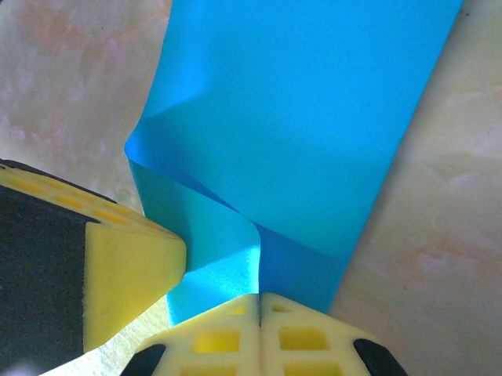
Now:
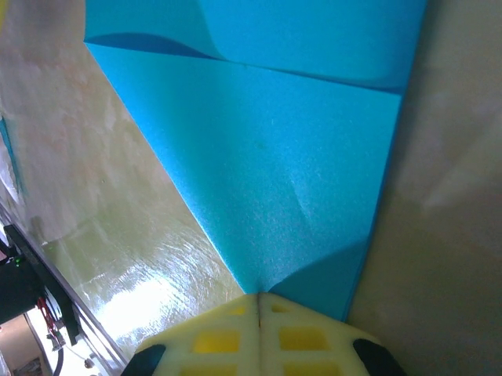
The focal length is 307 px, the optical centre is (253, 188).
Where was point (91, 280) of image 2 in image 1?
out of view
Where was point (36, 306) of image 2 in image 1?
out of view
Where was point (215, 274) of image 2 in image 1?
hidden
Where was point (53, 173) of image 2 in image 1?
out of view
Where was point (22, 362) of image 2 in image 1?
out of view
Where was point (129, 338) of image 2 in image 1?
out of view
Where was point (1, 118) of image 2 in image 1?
out of view
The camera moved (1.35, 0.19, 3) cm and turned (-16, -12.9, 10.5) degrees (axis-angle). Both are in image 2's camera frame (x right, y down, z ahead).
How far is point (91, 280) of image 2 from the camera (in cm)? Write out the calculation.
Same point in image 1: out of view, so can't triangulate
Depth ≈ 22.4 cm
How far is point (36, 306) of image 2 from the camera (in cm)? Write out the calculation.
Same point in image 1: out of view, so can't triangulate
Depth ≈ 35.4 cm
